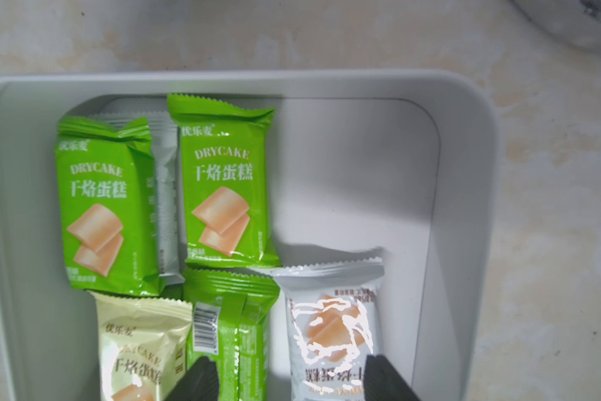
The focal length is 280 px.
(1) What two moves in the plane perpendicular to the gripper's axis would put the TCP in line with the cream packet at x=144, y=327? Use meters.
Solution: 0.075 meters to the left, 0.032 meters down
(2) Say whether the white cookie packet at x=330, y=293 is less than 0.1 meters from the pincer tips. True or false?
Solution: true
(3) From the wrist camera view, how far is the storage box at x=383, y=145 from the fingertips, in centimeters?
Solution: 9.5 centimeters
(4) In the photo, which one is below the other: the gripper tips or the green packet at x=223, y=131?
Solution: the gripper tips
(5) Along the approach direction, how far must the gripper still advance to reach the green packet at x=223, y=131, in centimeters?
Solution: 6.3 centimeters
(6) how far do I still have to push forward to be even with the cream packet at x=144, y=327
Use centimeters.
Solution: 3.6 centimeters
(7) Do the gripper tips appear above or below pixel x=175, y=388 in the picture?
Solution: above
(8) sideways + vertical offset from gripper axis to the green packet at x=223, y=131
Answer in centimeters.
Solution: 3.2 centimeters to the left, 5.4 centimeters up
